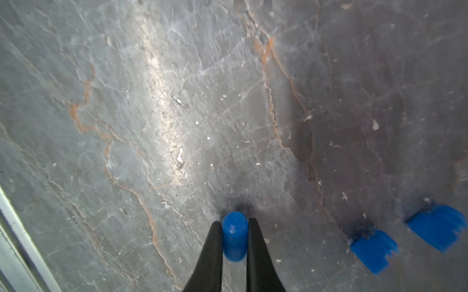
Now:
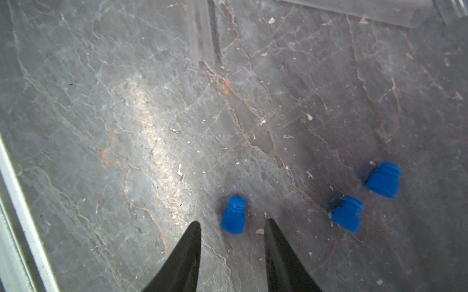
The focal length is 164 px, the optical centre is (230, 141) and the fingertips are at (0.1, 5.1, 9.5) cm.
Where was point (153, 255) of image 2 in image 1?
[139, 238]
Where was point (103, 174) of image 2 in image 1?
[77, 139]
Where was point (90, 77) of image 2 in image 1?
out of view
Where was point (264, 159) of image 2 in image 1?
[294, 167]
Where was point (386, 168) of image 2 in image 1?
[446, 214]
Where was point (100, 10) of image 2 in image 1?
out of view
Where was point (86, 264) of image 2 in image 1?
[63, 230]
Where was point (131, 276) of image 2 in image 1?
[114, 251]
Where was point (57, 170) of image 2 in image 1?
[14, 121]
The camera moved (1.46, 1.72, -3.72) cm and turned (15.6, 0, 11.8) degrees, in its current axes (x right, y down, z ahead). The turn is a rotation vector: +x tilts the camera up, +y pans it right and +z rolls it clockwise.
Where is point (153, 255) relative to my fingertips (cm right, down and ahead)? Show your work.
Same point in image 1: (139, 238)
Lens distortion: small
Corrected for the turn = (139, 238) rotated by (-15.6, 0, -11.8) degrees = (148, 335)
Disparity in y = 335 - 255 = 80 px
Pixels from centre = 335 - 141 = 194 px
Depth = (focal length × move down - pixels from centre × move ahead) / disparity = (164 × 1.72 - 194 × (-3.72)) / 80 = (282.08 - (-721.68)) / 80 = 1003.76 / 80 = 12.5 cm
Right of the camera ≈ -5.9 cm
Down from the camera ≈ 8.1 cm
Offset = (right, down, depth) - fingertips = (-5.9, 8.1, 12.5) - (0.1, 5.1, 9.5) = (-6.0, 3.0, 3.0) cm
Between the fingers? no
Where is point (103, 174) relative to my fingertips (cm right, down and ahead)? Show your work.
Same point in image 1: (77, 139)
Lens distortion: small
Corrected for the turn = (77, 139) rotated by (-15.6, 0, -11.8) degrees = (75, 218)
Disparity in y = 218 - 174 = 44 px
Pixels from centre = 218 - 141 = 77 px
Depth = (focal length × move down - pixels from centre × move ahead) / disparity = (164 × 1.72 - 77 × (-3.72)) / 44 = (282.08 - (-286.44)) / 44 = 568.52 / 44 = 12.9 cm
Right of the camera ≈ -10.0 cm
Down from the camera ≈ 2.4 cm
Offset = (right, down, depth) - fingertips = (-10.0, 2.4, 12.9) - (0.1, 5.1, 9.5) = (-10.1, -2.7, 3.4) cm
Between the fingers? no
